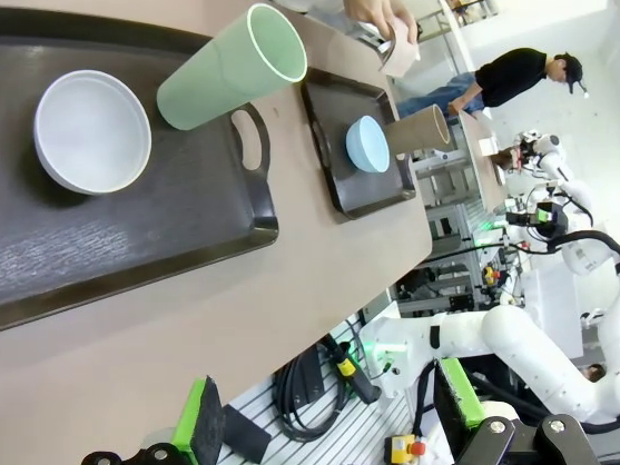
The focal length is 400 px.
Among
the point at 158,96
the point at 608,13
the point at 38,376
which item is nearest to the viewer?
the point at 38,376

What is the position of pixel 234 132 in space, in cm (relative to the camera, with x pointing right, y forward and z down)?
(-11.0, 56.8, -14.5)

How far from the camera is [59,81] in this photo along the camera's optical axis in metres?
0.296

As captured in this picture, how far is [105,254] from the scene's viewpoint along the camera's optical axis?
36.0 cm

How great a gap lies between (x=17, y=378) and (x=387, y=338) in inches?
32.59

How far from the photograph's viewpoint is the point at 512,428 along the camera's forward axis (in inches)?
3.51

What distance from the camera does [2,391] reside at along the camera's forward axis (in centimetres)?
24.4

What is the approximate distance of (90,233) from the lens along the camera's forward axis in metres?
0.350

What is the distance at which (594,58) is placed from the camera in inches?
147.37

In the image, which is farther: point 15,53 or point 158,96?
point 158,96

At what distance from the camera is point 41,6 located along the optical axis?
0.308 metres

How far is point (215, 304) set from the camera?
500 mm

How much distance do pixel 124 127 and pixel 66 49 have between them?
114 mm

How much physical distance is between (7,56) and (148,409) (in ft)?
1.263

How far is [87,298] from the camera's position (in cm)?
33.3

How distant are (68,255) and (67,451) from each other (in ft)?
0.602

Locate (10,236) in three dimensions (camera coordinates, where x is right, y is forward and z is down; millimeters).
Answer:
(-251, 273, 3)

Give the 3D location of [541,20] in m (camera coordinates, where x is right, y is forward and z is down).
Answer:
(2.826, 3.859, -2.560)

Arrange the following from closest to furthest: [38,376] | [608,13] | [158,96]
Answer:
[38,376] < [158,96] < [608,13]

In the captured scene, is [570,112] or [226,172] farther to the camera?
[570,112]

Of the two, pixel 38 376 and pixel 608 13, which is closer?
pixel 38 376

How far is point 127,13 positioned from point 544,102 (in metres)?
4.966

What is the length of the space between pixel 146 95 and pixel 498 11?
16.554 feet
